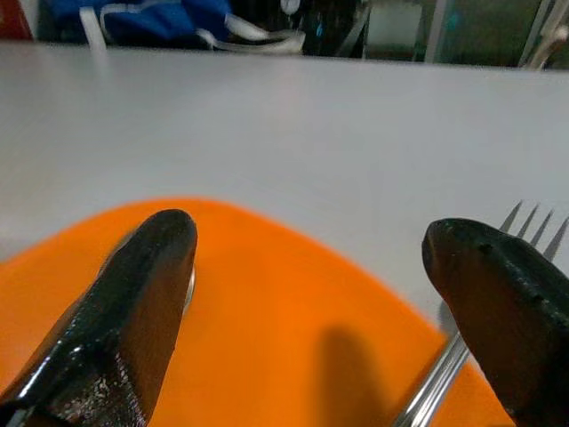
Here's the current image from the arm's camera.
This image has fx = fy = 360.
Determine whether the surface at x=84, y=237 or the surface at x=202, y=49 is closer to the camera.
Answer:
the surface at x=84, y=237
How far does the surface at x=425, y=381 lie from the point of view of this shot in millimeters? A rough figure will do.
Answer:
That's 118 mm.
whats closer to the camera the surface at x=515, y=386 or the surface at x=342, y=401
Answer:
The surface at x=515, y=386 is closer.
